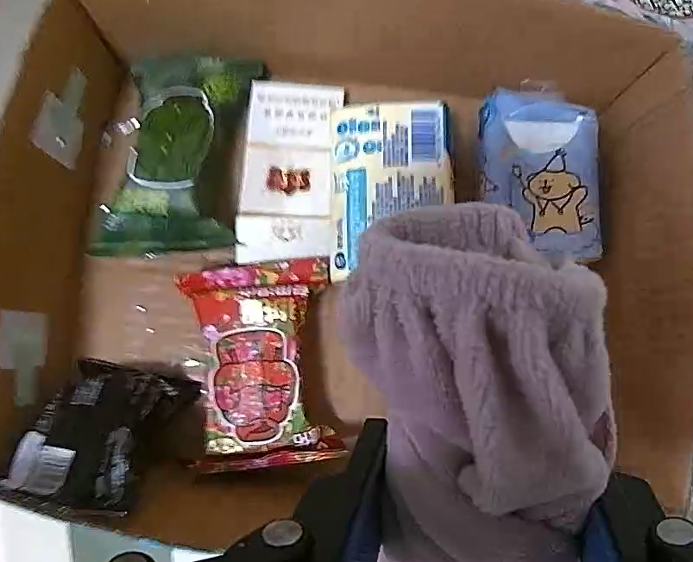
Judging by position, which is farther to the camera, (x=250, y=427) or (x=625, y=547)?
(x=250, y=427)

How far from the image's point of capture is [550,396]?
8.1cm

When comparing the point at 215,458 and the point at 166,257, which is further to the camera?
the point at 166,257

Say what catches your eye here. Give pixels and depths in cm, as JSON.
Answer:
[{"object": "fluffy purple towel", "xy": [488, 397], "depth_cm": 8.2}, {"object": "dark bag", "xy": [91, 440], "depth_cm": 23.5}, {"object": "blue tissue pack", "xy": [549, 182], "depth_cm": 28.4}, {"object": "blue-yellow pack", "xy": [385, 173], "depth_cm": 26.8}, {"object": "white carton", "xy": [290, 173], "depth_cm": 30.6}, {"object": "green pack", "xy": [169, 156], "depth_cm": 26.6}]

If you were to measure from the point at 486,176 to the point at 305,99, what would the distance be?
0.12 m

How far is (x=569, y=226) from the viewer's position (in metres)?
0.28

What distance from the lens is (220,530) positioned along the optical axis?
201 millimetres

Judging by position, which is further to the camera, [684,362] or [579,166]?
[579,166]

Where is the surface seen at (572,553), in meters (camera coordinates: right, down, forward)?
(0.042, 0.055, 0.088)

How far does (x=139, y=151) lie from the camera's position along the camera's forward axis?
26.4 centimetres

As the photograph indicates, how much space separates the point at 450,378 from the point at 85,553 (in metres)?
0.33

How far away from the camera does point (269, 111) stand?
30.6 cm

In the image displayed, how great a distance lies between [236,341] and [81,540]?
190 mm

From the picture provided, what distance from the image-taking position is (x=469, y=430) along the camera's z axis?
8.7 centimetres

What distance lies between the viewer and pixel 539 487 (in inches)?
3.21

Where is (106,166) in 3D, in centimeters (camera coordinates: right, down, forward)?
(-16.0, -7.3, 31.7)

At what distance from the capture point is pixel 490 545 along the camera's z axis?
8.8 centimetres

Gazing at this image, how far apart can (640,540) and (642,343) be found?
0.662 feet
